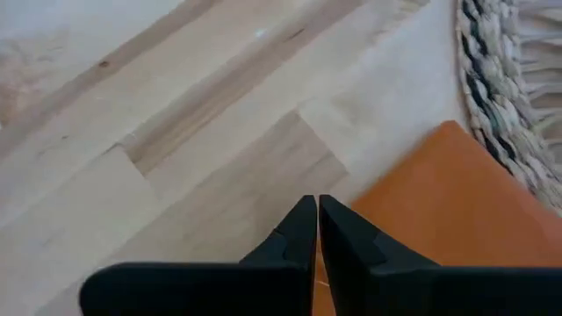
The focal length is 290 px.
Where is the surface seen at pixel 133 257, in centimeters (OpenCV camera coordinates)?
(-7.2, 4.6, 13.5)

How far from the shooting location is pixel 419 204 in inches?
5.19

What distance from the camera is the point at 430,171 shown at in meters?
0.13

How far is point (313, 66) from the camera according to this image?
0.15m

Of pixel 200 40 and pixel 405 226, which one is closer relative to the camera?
pixel 405 226

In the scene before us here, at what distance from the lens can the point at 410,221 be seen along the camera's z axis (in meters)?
0.13

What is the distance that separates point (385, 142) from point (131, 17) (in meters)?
0.15

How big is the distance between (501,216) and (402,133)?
0.192 ft

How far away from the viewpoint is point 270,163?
0.471ft

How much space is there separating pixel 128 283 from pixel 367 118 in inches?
5.32

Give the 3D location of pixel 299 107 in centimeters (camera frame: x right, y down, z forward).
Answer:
(0.8, -2.8, 14.9)

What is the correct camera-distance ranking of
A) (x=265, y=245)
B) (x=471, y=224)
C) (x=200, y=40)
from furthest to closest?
(x=200, y=40), (x=471, y=224), (x=265, y=245)

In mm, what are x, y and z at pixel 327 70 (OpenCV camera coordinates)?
(23, -49, 152)

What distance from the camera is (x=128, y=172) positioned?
141 mm

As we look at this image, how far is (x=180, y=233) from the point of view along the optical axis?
0.451 ft

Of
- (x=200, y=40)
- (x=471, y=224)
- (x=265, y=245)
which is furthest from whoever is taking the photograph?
(x=200, y=40)

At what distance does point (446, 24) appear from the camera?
0.522 feet

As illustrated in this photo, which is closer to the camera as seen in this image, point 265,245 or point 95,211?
point 265,245

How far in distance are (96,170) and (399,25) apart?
0.586 feet

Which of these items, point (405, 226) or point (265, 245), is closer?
point (265, 245)

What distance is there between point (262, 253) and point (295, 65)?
0.379ft

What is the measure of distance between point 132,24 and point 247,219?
0.403ft

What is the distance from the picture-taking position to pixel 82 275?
0.13 metres
